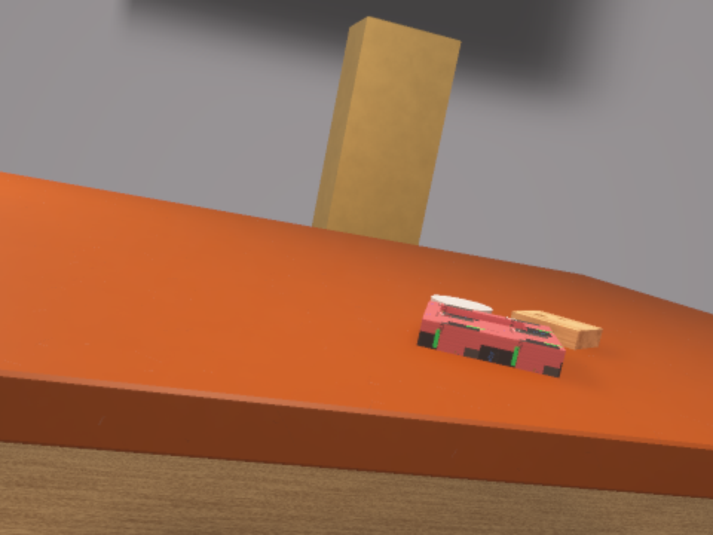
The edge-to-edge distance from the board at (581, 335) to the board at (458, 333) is 4.4 cm.
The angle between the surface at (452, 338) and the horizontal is 90 deg.
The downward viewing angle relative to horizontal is 7 deg.
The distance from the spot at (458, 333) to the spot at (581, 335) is 16.8 cm.
